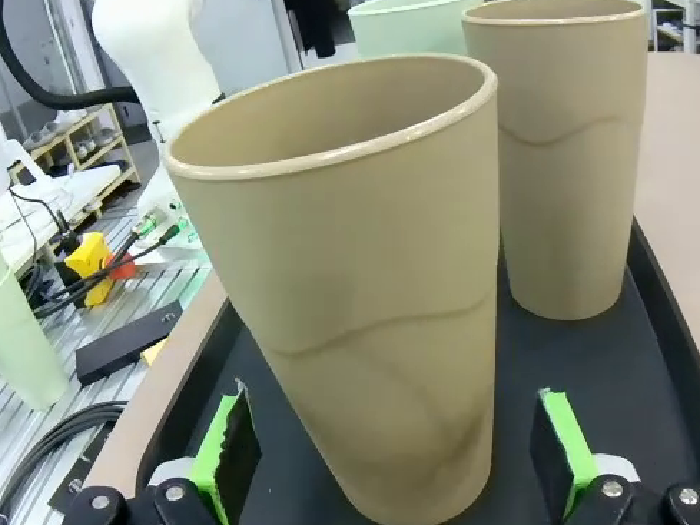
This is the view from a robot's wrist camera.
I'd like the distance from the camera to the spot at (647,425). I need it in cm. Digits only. 18.9
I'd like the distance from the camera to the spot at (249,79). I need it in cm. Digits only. 410.2
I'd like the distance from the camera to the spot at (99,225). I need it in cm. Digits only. 91.7
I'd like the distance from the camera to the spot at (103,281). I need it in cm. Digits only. 67.9
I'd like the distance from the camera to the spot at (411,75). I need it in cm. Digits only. 15.1
